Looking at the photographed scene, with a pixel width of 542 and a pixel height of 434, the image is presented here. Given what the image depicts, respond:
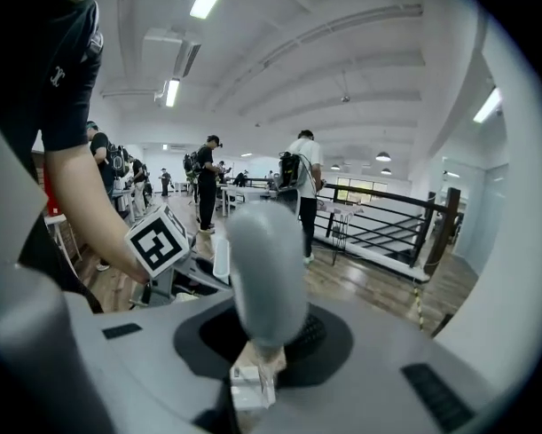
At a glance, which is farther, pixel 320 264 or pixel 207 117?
pixel 207 117

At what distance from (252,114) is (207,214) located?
4.224 metres

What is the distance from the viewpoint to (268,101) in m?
3.463

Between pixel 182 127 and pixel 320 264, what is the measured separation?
18.310ft

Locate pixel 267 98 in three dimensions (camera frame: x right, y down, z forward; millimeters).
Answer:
(-93, -3597, 3325)

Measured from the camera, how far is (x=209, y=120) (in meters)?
3.904

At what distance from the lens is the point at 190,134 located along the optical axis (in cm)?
379.1

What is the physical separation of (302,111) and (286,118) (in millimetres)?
778

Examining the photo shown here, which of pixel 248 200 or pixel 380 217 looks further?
pixel 248 200

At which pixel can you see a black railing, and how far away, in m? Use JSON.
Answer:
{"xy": [387, 232], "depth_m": 1.668}

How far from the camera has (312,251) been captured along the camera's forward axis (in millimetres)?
1934

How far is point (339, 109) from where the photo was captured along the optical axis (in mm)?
3367

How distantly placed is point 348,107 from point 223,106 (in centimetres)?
402.3

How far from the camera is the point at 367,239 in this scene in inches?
75.50

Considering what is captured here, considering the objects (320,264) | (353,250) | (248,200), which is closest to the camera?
(320,264)

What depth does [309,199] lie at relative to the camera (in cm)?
139.9

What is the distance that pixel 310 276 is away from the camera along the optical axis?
138.1 cm

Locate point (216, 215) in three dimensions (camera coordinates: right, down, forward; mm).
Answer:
(-1472, -52, 3484)
